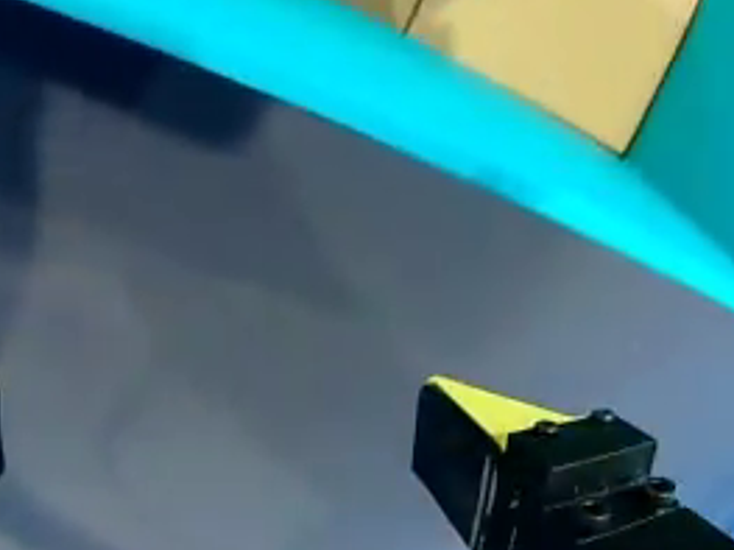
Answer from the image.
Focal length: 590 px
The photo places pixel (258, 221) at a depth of 295 millimeters.
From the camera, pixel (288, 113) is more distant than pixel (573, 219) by 113 millimeters.
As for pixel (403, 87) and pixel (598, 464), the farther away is pixel (403, 87).
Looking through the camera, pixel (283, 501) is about 445 millimeters away.
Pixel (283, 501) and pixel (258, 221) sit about 256 millimeters from each other.
